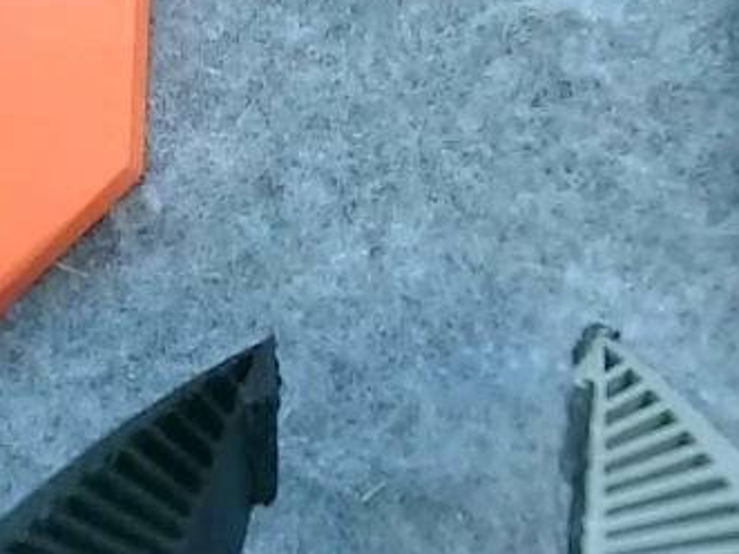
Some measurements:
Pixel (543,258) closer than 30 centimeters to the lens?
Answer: yes
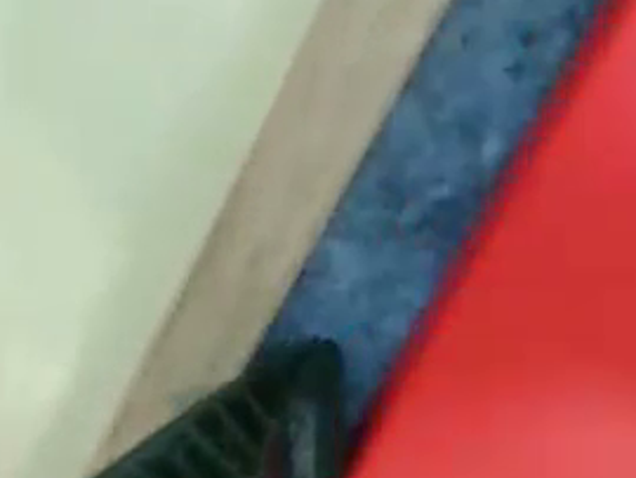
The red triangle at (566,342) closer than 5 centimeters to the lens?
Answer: no
